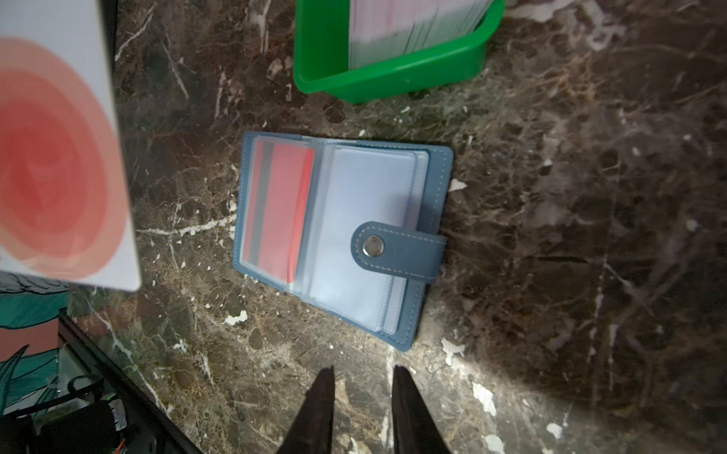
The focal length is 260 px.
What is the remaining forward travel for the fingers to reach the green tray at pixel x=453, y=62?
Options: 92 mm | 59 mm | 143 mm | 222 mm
59 mm
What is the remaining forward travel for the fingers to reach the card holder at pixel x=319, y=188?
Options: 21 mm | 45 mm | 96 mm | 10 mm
96 mm
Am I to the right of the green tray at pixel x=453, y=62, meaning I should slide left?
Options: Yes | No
No
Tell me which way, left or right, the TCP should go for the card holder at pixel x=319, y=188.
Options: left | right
left
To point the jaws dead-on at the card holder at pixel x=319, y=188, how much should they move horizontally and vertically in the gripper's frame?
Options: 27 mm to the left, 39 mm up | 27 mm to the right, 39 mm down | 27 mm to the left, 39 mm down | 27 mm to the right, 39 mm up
27 mm to the left, 39 mm up
